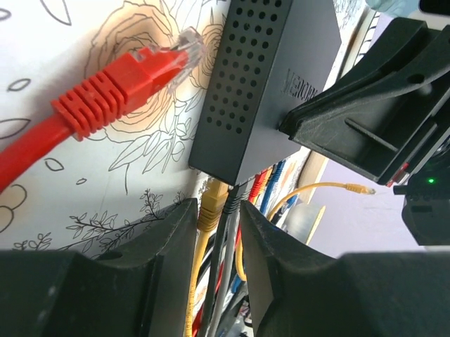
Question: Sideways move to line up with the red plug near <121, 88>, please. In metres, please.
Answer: 0.021 metres left to line up with the red plug near <121, 88>.

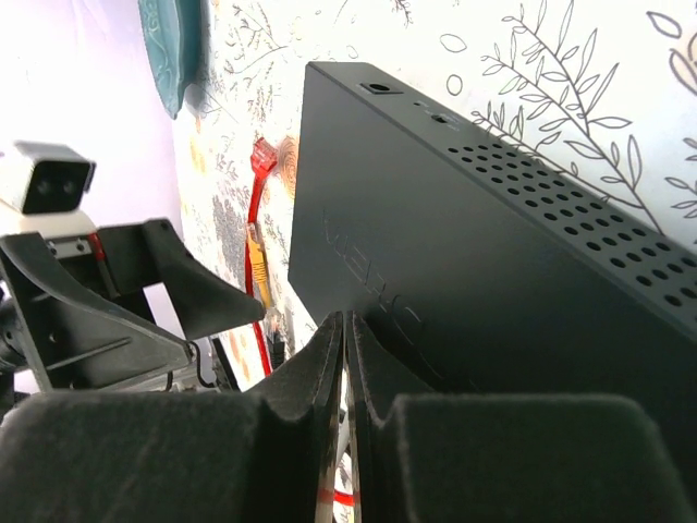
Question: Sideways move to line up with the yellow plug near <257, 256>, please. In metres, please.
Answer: 0.066 metres left to line up with the yellow plug near <257, 256>.

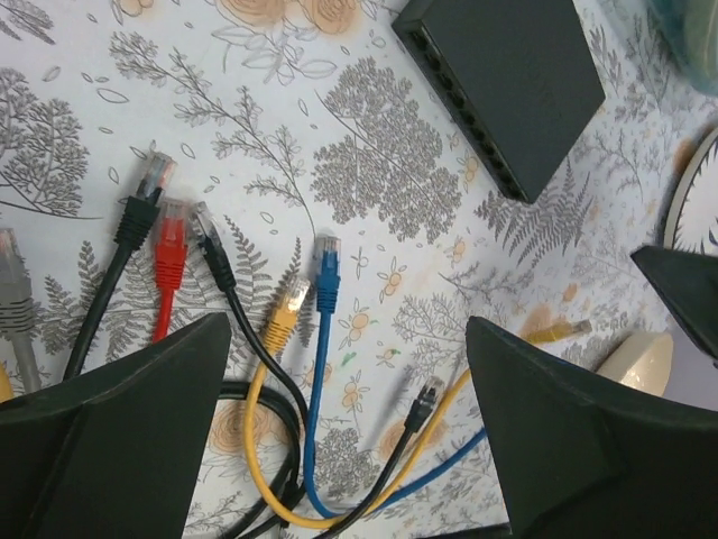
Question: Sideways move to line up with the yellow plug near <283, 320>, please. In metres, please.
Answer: 0.036 metres left to line up with the yellow plug near <283, 320>.

